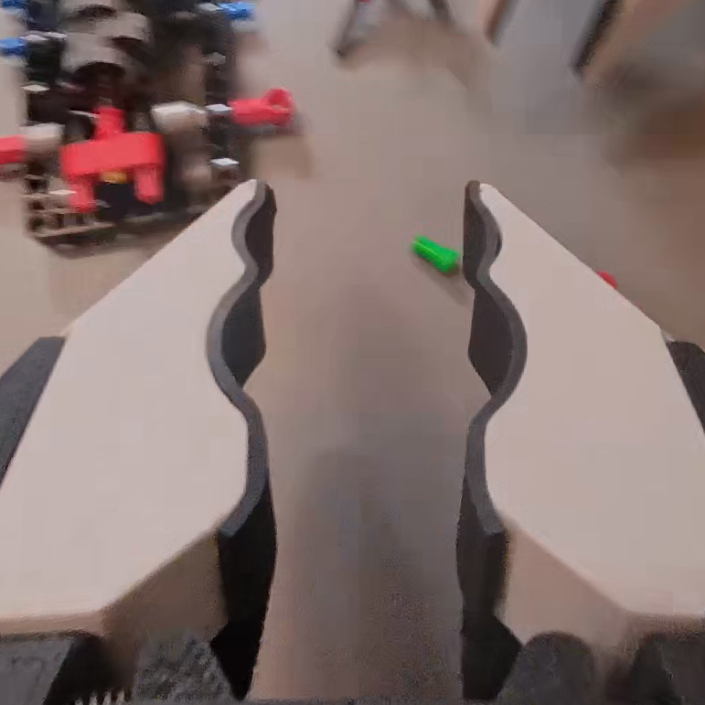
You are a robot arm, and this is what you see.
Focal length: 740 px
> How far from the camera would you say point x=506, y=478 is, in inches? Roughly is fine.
3 in
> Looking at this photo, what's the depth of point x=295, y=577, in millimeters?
182 mm
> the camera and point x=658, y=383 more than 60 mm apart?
Yes
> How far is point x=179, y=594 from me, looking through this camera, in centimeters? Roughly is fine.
7 cm
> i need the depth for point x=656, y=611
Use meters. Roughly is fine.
0.07 m
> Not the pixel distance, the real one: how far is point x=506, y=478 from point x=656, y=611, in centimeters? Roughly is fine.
2 cm
